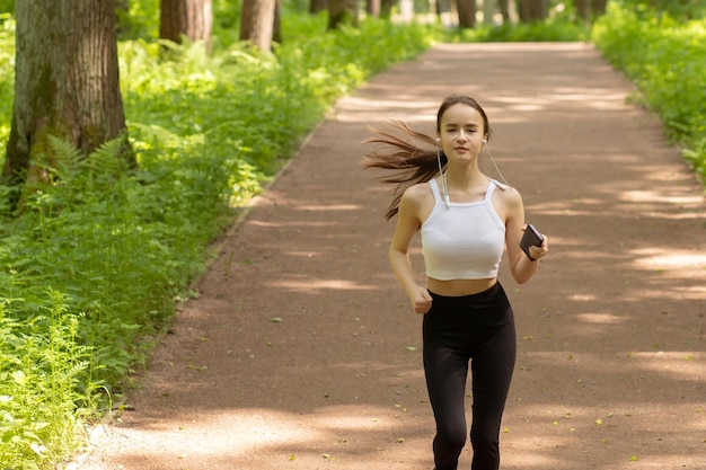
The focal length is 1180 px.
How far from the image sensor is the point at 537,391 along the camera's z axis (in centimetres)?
748

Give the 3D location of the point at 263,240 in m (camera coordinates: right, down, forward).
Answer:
(-0.88, 0.06, 11.54)

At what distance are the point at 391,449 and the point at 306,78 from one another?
14095 mm

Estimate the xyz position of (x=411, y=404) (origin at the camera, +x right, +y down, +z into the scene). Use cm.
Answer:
(36, 104, 729)

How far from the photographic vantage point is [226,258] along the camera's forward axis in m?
10.8

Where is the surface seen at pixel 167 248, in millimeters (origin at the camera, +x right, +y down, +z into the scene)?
(-1443, 105, 9188)

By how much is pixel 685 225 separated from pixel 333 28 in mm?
21142

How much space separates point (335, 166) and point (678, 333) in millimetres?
7475

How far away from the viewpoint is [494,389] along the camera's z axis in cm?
496

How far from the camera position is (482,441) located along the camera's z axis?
499 centimetres

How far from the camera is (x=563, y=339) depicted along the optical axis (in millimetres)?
8562

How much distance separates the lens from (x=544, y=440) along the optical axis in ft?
21.7

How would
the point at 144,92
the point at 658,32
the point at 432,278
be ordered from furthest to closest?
1. the point at 658,32
2. the point at 144,92
3. the point at 432,278

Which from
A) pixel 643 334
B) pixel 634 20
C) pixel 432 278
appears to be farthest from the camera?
pixel 634 20

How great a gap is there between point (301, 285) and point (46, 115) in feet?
10.6

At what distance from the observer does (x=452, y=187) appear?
5.04 metres

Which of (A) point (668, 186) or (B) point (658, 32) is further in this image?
(B) point (658, 32)

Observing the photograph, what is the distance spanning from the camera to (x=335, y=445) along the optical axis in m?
6.56

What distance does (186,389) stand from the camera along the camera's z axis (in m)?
7.53

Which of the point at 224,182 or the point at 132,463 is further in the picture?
the point at 224,182

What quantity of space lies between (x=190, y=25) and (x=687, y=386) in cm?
1472

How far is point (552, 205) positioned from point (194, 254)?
461 centimetres

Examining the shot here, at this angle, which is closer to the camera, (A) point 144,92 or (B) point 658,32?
(A) point 144,92
